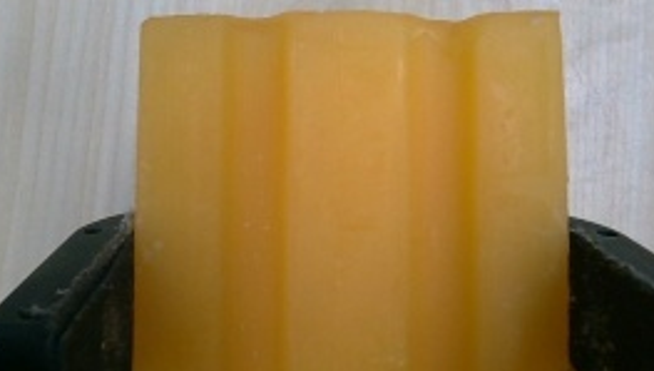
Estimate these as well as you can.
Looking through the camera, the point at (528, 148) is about 77 mm away.
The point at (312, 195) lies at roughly 73 mm from the camera.
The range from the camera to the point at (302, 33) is 75 mm.
